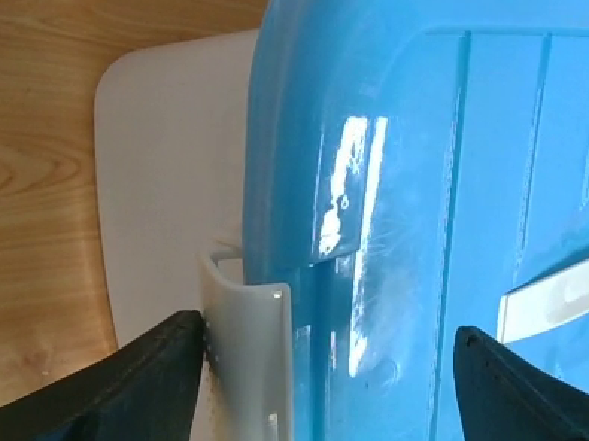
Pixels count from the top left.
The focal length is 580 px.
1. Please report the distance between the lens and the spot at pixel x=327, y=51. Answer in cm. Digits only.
13.0
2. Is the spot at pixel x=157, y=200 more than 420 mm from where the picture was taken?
no
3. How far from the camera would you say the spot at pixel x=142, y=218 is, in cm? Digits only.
25.3
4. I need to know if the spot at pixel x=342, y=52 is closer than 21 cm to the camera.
yes
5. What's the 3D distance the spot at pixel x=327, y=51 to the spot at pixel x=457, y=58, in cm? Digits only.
4.4
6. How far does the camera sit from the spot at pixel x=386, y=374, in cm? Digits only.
16.5
